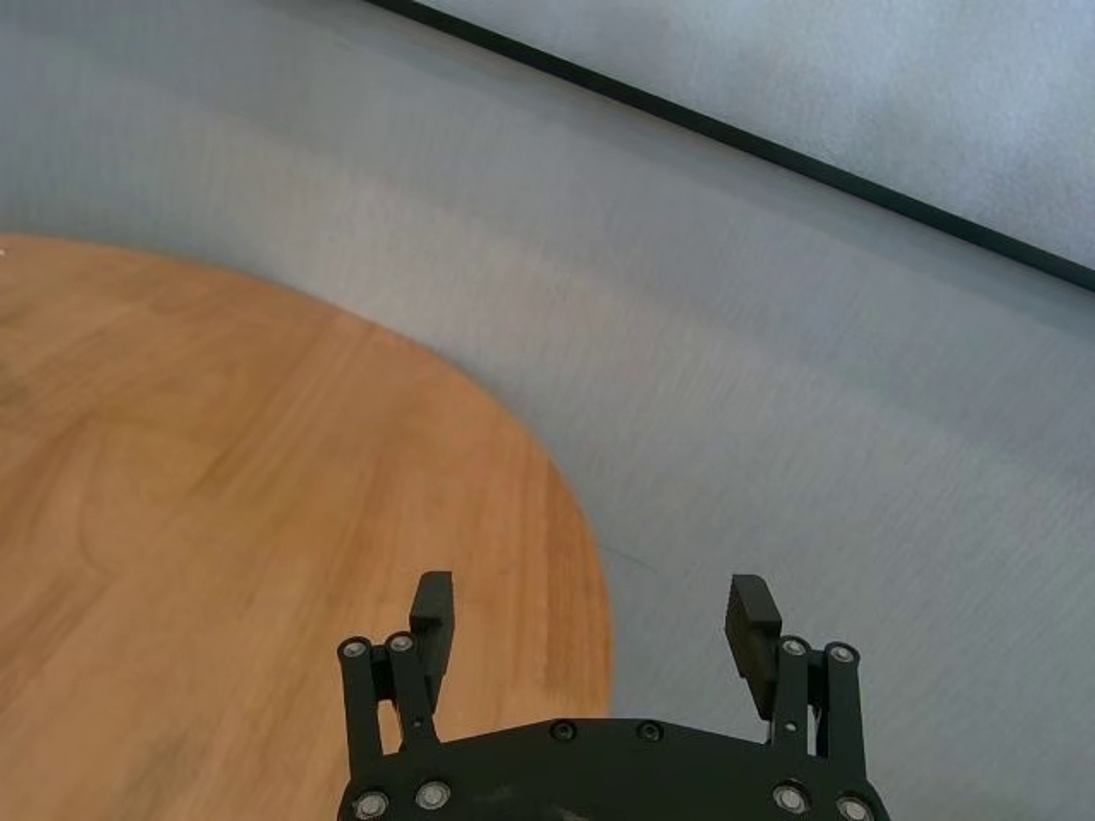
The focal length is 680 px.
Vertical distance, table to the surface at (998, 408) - 14.1 centimetres
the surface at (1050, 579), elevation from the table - 3.2 centimetres
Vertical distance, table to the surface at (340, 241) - 5.7 centimetres
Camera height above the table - 25.4 centimetres
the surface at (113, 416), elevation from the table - 0.0 centimetres
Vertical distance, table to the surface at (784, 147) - 24.9 centimetres
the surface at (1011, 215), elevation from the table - 26.0 centimetres
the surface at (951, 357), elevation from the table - 16.2 centimetres
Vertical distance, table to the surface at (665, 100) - 25.0 centimetres
